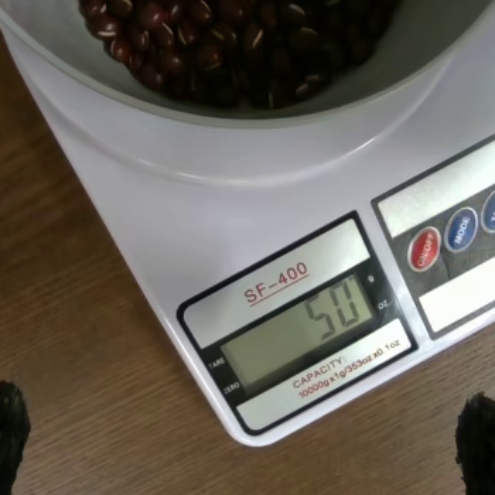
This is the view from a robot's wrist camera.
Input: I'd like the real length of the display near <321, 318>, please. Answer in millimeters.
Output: 51 millimeters
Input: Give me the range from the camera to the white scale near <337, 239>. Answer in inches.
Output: 6.0 inches
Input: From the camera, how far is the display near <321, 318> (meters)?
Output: 0.157 meters
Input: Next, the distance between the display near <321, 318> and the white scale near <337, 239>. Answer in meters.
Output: 0.028 meters
